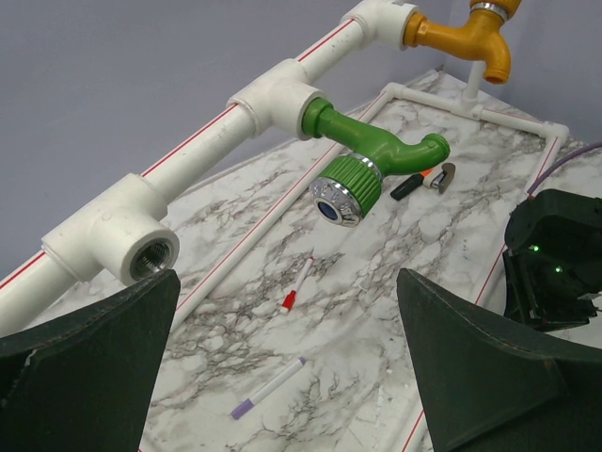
### Which vertical rule-of-thirds line is the empty tee joint at pixel (142, 249) farther from: left or right? Return JSON.
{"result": "right"}

### Would pulling the empty tee joint at pixel (142, 249) toward the purple-tipped pen at pixel (268, 388) mean dragging it to the left in the image? Return JSON.
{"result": "no"}

### Which way does the mustard-orange faucet at pixel (461, 39) slide in the picture if it's pulled away from the purple-tipped pen at pixel (268, 388), right or left? Return JSON.
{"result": "right"}

### To push the mustard-orange faucet at pixel (461, 39) toward the gripper, which side of it should your hand go on, right or left, as seen from the camera? Return JSON.
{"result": "right"}

### Would a stick that only spans the distance from the camera to the green faucet at pixel (376, 155) be long enough to touch the purple-tipped pen at pixel (268, 388) from the camera? Return JSON.
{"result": "no"}

